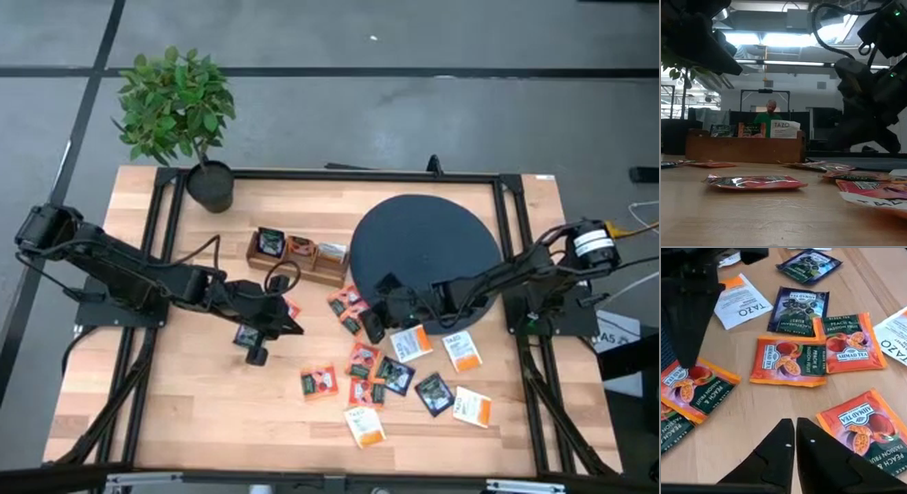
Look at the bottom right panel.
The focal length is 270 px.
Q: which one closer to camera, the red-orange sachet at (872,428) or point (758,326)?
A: The red-orange sachet at (872,428) is in front.
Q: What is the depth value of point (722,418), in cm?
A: 24.9 cm from the camera.
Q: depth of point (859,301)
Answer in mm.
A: 349 mm from the camera.
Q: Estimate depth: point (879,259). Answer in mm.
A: I'd estimate 404 mm.
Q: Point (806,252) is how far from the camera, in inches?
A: About 16.2 in.
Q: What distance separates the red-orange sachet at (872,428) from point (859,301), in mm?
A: Around 175 mm.
